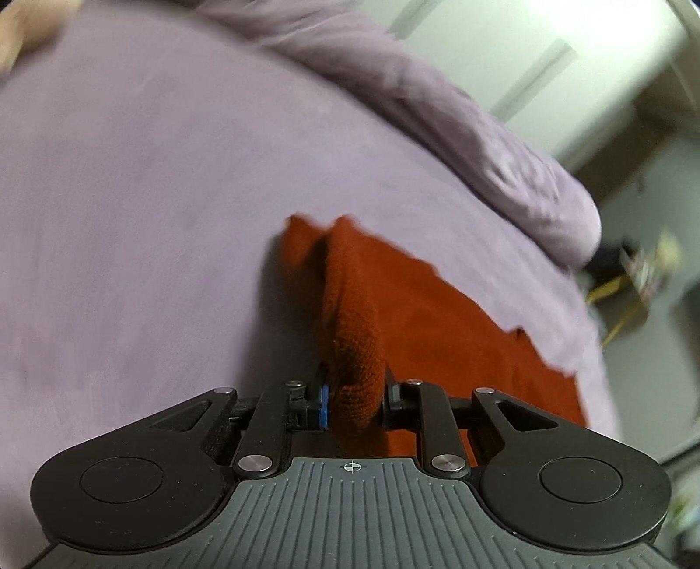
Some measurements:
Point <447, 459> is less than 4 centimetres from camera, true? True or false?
False
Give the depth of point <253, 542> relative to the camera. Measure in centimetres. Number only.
4.0
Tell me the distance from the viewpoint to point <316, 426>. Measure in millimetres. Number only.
100
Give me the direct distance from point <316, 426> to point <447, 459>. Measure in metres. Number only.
0.050
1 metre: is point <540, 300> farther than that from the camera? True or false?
False
